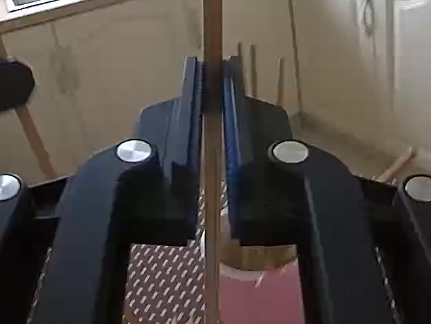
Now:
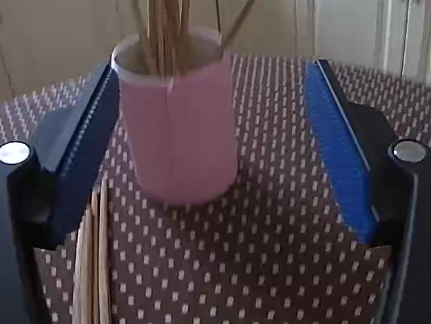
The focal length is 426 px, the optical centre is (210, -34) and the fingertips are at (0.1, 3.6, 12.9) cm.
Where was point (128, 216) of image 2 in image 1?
out of view
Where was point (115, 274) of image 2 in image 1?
out of view
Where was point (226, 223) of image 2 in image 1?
out of view
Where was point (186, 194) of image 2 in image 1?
out of view
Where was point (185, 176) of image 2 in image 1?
[266, 316]
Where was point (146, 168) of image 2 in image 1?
[230, 300]
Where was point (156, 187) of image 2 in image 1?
out of view
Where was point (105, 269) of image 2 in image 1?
out of view
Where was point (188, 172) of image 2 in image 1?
[269, 312]
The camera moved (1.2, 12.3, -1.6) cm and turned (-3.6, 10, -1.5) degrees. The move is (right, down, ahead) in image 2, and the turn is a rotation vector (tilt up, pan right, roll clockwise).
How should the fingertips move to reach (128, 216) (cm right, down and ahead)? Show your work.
Match in image 1: out of view, so can't triangulate
Depth ≈ 28.6 cm
Right of the camera ≈ -6.4 cm
Down from the camera ≈ 19.5 cm
From the fingertips = (right, down, depth) − fingertips = (-6.4, 19.5, 28.6) − (0.1, 3.6, 12.9) = (-6.5, 15.9, 15.7) cm
If I closed now, would that point be between the fingertips? no
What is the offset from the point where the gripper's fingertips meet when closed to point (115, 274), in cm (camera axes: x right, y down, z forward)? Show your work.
Match in image 1: out of view, so can't triangulate
Depth ≈ 23.0 cm
Right of the camera ≈ -6.5 cm
Down from the camera ≈ 21.1 cm
From the fingertips = (right, down, depth) − fingertips = (-6.5, 21.1, 23.0) − (0.1, 3.6, 12.9) = (-6.6, 17.5, 10.1) cm
If I closed now, would that point be between the fingertips? no
